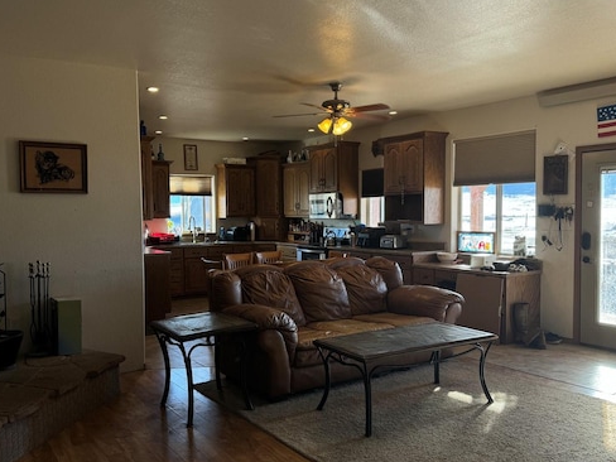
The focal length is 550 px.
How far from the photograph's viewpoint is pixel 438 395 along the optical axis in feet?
13.5

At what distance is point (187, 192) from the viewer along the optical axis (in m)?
9.71

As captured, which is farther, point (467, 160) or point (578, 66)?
point (467, 160)

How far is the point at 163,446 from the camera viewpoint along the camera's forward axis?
3249 mm

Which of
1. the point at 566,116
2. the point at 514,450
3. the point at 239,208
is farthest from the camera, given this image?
the point at 239,208

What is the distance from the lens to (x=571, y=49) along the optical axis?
439 cm

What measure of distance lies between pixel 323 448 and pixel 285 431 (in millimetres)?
346

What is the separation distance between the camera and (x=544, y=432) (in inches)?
136

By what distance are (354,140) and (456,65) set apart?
3.73 m

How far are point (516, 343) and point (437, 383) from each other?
1.83 m

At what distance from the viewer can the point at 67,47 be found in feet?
13.2

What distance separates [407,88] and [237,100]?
1851 millimetres

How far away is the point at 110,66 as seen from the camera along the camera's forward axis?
4.57 metres

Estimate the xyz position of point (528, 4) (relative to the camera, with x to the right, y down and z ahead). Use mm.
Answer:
(1333, -1373, 3410)

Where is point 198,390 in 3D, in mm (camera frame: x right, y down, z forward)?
(-865, 1263, 4286)

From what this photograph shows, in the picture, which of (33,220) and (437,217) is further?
(437,217)

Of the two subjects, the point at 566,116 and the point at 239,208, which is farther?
the point at 239,208

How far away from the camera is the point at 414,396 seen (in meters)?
4.09

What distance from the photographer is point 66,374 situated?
145 inches

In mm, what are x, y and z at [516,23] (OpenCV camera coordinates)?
(1388, -1381, 3736)

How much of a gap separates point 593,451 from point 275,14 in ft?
10.5

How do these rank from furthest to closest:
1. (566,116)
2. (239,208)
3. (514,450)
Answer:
(239,208)
(566,116)
(514,450)

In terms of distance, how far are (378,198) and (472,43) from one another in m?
4.32
